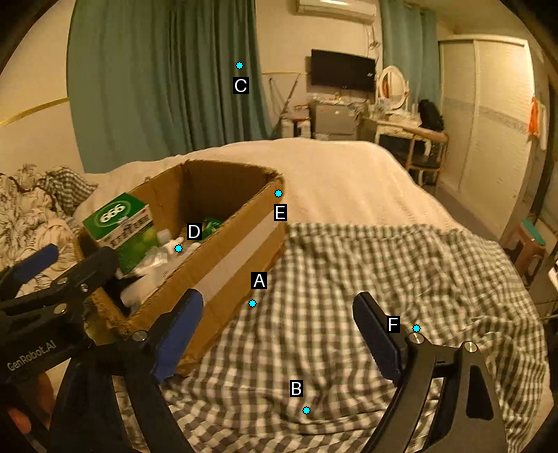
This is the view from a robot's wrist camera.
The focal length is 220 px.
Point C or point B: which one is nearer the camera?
point B
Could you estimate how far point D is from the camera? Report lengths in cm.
33.5
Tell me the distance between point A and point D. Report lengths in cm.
15.4
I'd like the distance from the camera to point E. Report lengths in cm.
29.0
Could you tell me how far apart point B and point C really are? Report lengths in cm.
261.0
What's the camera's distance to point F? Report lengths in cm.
23.6
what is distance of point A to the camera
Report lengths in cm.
30.5
